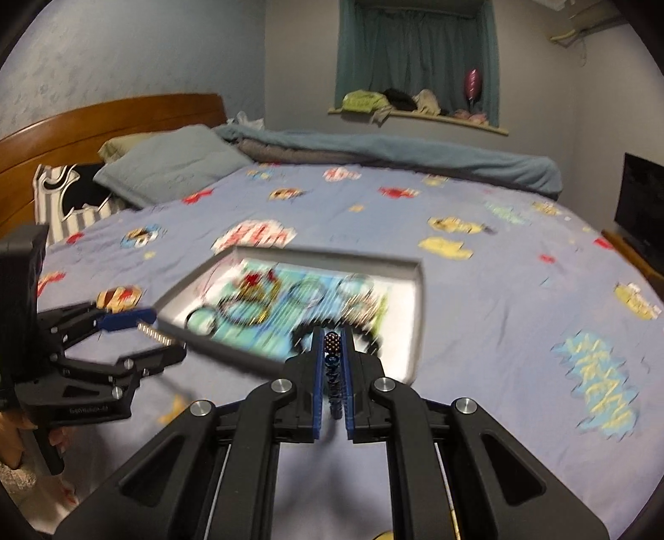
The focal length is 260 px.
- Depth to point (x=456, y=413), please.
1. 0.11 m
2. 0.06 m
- 2
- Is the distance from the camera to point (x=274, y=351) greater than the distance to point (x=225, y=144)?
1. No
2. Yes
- 1
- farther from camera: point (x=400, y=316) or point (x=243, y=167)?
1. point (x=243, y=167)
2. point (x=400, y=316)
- 1
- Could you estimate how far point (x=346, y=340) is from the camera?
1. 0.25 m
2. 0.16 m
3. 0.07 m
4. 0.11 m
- 4
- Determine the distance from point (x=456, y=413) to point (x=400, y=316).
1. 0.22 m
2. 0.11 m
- 1
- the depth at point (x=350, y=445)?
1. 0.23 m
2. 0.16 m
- 2
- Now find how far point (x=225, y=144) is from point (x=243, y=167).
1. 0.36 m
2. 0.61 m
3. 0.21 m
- 3
